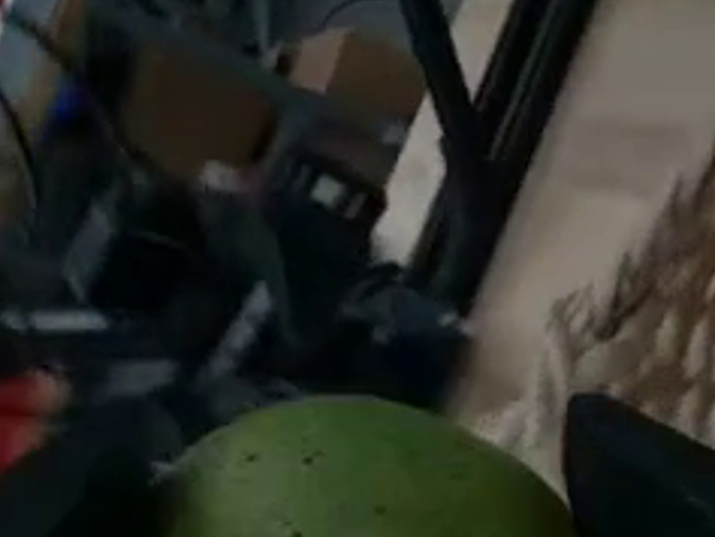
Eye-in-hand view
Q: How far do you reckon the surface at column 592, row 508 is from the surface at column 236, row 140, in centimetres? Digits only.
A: 274.0
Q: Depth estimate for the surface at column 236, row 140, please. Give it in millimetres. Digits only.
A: 2783
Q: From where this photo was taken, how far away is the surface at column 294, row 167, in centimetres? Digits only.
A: 44.3
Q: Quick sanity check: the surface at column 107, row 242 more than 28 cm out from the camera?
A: Yep
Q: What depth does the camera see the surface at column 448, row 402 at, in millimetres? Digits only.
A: 701
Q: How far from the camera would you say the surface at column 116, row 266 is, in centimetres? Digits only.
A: 46.4
